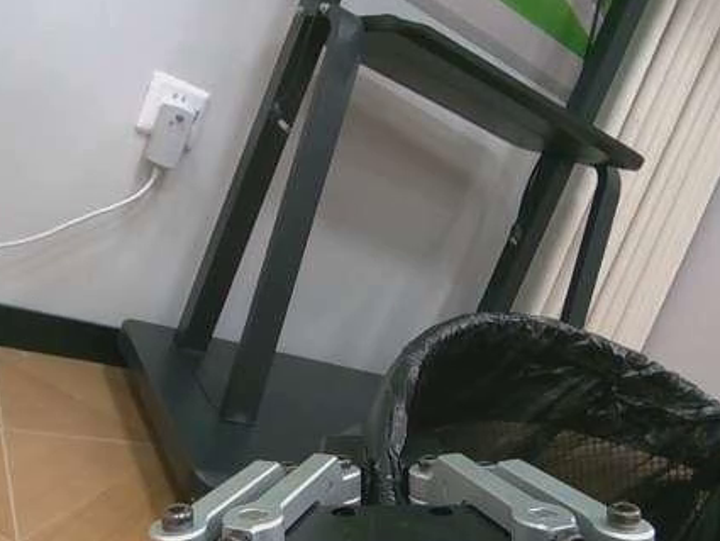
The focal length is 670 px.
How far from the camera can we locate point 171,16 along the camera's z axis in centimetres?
90.5

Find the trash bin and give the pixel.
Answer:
[612,455]

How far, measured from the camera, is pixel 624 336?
1388 mm

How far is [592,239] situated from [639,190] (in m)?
0.322

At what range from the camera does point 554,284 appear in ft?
4.084

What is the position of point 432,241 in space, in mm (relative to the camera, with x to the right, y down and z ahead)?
(135, -53, 1253)

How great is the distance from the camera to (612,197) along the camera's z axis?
1.052 meters

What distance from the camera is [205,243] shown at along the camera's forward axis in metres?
1.025

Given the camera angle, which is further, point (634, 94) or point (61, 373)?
point (634, 94)

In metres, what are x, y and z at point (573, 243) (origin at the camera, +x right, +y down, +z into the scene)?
(0.392, -0.049, 1.240)

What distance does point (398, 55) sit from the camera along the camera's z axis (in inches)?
33.90

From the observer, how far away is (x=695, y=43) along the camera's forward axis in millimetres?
1236

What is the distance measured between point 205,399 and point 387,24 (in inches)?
19.34

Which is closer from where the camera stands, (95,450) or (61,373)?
(95,450)

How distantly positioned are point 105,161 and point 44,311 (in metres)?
0.231

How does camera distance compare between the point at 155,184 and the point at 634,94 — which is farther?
the point at 634,94

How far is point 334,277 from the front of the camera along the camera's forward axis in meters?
1.168

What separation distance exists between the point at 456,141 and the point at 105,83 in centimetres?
60.4
